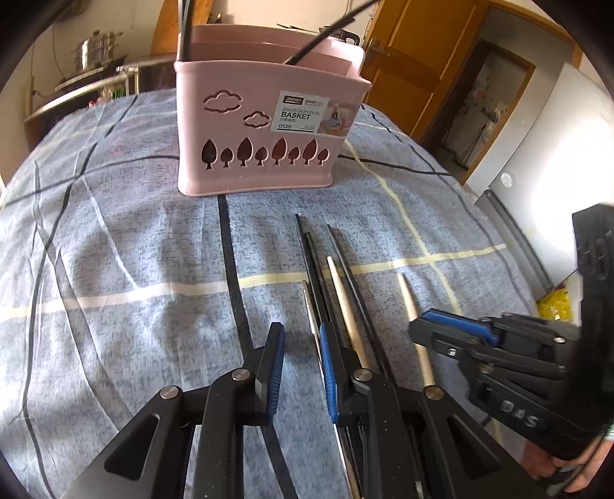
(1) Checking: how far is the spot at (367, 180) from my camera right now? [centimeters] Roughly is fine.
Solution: 24 cm
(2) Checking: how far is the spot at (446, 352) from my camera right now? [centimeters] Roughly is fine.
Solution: 12 cm
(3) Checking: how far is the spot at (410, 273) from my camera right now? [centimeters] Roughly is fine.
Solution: 18 cm
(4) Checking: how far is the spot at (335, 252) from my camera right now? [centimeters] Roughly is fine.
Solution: 17 cm
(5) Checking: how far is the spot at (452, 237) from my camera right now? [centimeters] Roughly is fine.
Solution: 23 cm
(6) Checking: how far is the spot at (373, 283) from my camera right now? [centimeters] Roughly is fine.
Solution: 16 cm
